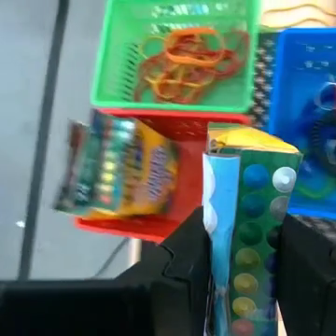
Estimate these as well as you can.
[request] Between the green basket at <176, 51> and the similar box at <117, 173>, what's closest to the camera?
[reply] The similar box
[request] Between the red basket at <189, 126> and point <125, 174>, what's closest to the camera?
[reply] Point <125, 174>
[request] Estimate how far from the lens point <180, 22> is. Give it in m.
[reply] 0.315 metres
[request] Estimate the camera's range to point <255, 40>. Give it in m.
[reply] 0.254 metres
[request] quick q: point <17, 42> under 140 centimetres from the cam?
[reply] Nope
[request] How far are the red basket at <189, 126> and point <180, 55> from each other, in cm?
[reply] 8.3 centimetres
